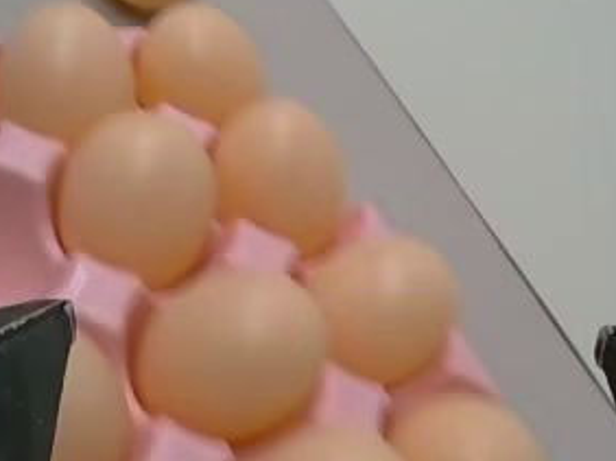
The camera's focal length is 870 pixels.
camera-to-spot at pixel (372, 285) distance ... 219 mm.
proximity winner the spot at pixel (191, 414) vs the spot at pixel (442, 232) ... The spot at pixel (191, 414).
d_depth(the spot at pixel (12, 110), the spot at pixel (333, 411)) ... 34 mm.
